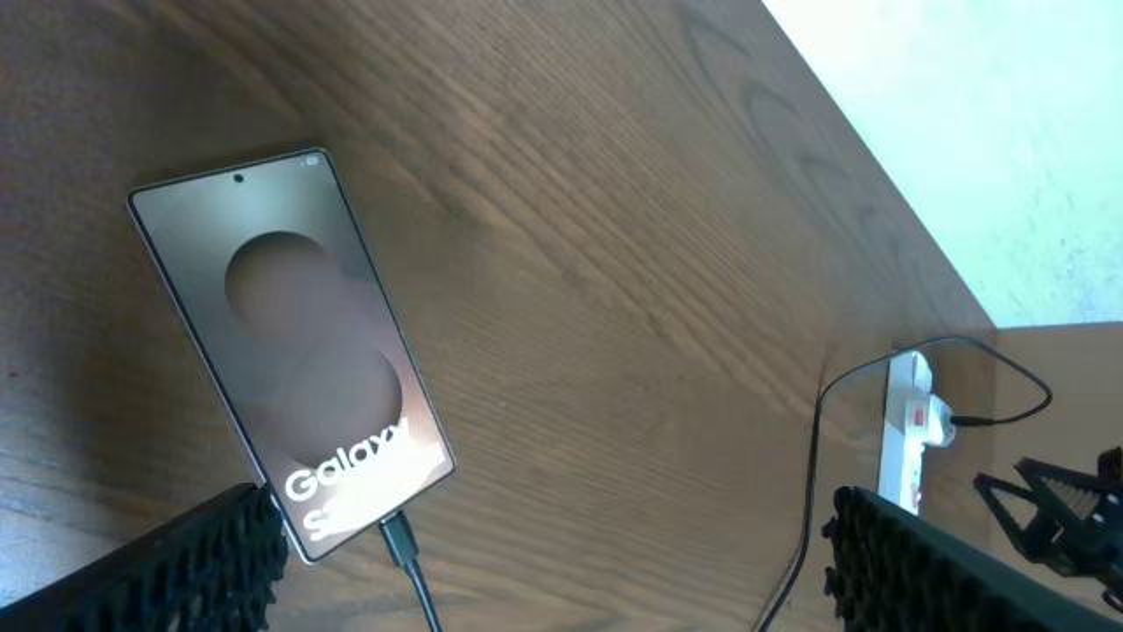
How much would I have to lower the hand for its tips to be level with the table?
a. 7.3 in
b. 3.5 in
a
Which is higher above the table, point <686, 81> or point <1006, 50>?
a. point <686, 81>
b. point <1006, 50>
b
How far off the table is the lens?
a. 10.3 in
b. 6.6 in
a
